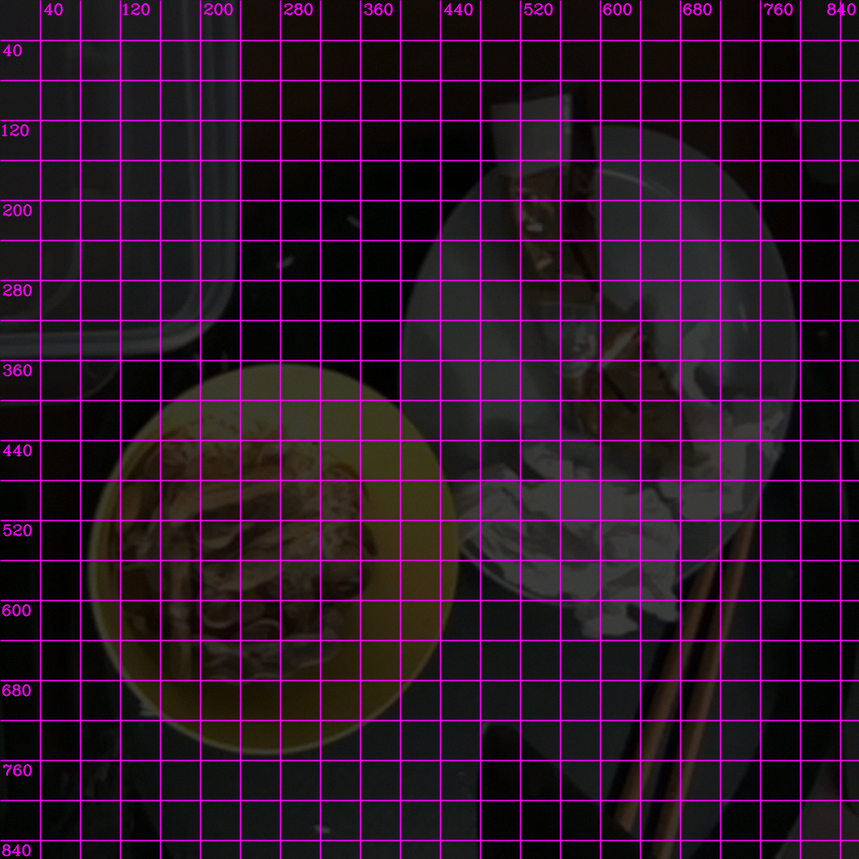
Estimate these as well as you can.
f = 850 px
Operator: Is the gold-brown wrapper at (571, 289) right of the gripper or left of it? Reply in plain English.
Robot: Measured against the claw, the gold-brown wrapper at (571, 289) lies right.
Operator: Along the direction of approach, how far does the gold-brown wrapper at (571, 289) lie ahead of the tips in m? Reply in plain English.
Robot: Counting only the direction the gripper points, the gold-brown wrapper at (571, 289) is ahead of the jaw tips by 0.230 meters.
